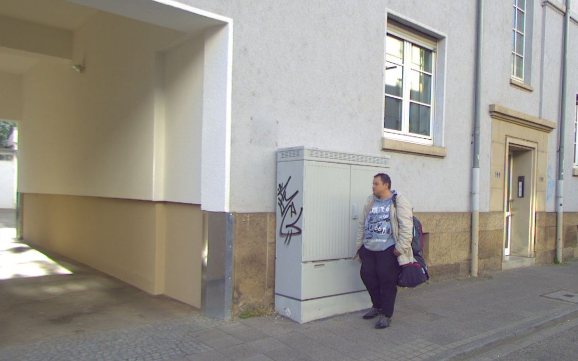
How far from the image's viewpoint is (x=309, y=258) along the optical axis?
512 cm

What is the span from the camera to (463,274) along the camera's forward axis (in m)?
7.78

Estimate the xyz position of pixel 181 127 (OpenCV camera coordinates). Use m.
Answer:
(-1.29, -0.62, 6.10)

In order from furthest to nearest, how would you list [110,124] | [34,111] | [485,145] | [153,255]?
[34,111]
[485,145]
[110,124]
[153,255]

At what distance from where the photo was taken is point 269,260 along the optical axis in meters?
5.46

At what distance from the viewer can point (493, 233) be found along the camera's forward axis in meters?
8.40

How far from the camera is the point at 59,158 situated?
10.3m

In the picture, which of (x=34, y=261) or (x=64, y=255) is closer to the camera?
(x=34, y=261)

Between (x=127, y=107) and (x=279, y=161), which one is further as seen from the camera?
(x=127, y=107)

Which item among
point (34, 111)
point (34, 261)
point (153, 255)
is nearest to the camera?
point (153, 255)

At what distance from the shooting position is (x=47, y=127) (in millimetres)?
11191

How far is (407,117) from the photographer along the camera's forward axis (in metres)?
7.28

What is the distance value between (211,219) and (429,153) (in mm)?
3699

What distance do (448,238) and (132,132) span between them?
5064 millimetres

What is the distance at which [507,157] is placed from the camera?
8.76m

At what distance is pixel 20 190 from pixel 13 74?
2857 mm

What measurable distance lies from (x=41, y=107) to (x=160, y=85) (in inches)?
253

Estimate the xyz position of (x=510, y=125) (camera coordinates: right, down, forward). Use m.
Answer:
(4.26, -1.03, 8.82)

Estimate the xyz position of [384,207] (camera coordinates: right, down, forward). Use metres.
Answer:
(1.03, 0.27, 5.07)

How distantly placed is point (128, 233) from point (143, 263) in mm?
688

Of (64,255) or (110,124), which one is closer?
(110,124)

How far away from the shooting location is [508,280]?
24.4ft

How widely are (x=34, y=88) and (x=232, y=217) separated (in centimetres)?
905
